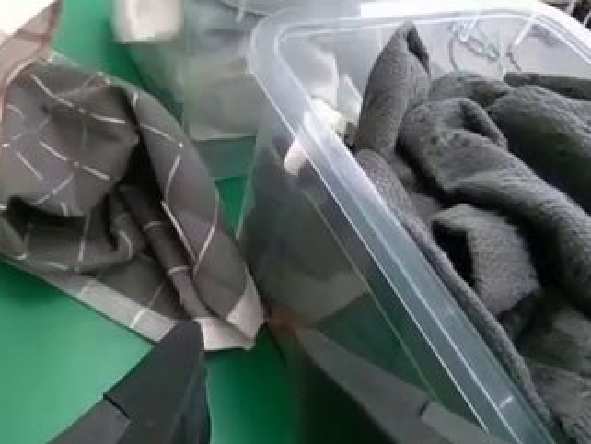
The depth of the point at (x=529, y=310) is 21.5 centimetres.
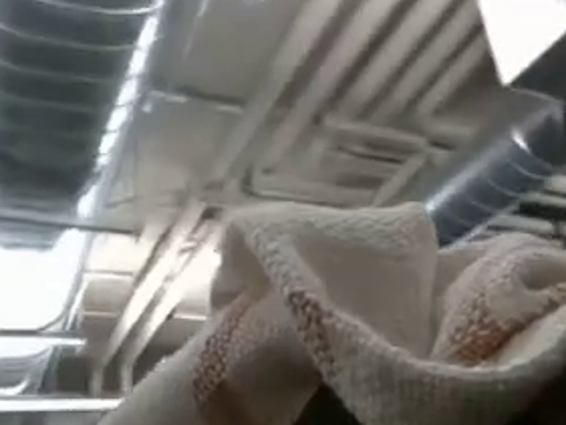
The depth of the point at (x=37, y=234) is 267.6 centimetres.
